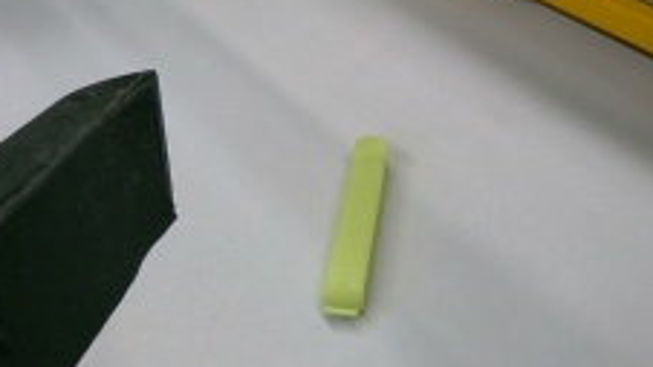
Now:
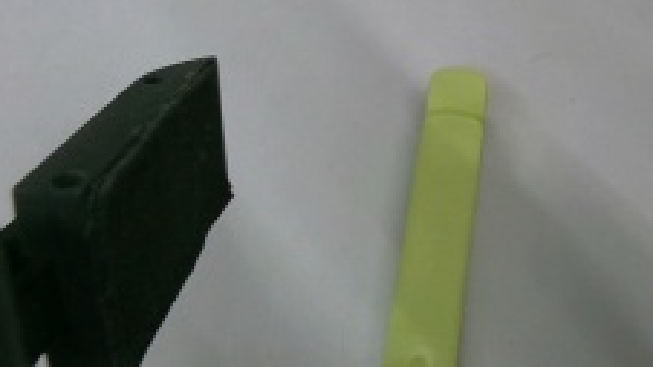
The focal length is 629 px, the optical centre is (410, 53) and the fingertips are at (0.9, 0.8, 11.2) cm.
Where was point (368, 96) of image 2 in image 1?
[319, 161]
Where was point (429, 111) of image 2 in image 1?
[353, 163]
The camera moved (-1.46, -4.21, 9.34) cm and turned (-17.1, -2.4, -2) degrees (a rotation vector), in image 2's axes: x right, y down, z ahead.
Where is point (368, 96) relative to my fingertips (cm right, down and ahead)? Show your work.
Same point in image 1: (319, 161)
Lens distortion: small
Corrected for the turn = (319, 161) rotated by (17.1, 2.4, 2) degrees = (346, -31)
Parallax in y = -31 − 96 = -127 px
Pixels from centre = -31 − 53 = -84 px
Depth = (focal length × move down − pixels from centre × move ahead) / parallax = (629 × (-4.21) − (-84) × 9.34) / (-127) = (-2648.09 − (-784.56)) / (-127) = -1863.53 / (-127) = 14.7 cm
Right of the camera = (x − centre x) × depth / focal length = (368 − 410) × 14.7 / 629 = -1.0 cm
Down from the camera = (y − centre y) × depth / focal length = (96 − 53) × 14.7 / 629 = 1.0 cm
From the fingertips = (right, down, depth) − fingertips = (-1.0, 1.0, 14.7) − (0.9, 0.8, 11.2) = (-1.9, 0.2, 3.5) cm
Is that point where the fingertips would close? no
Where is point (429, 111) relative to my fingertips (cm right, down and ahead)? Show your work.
Same point in image 1: (353, 163)
Lens distortion: small
Corrected for the turn = (353, 163) rotated by (17.1, 2.4, 2) degrees = (379, -28)
Parallax in y = -28 − 111 = -139 px
Pixels from centre = -28 − 53 = -81 px
Depth = (focal length × move down − pixels from centre × move ahead) / parallax = (629 × (-4.21) − (-81) × 9.34) / (-139) = (-2648.09 − (-756.54)) / (-139) = -1891.55 / (-139) = 13.6 cm
Right of the camera = (x − centre x) × depth / focal length = (429 − 410) × 13.6 / 629 = 0.4 cm
Down from the camera = (y − centre y) × depth / focal length = (111 − 53) × 13.6 / 629 = 1.3 cm
From the fingertips = (right, down, depth) − fingertips = (0.4, 1.3, 13.6) − (0.9, 0.8, 11.2) = (-0.5, 0.5, 2.4) cm
Is that point where the fingertips would close? no
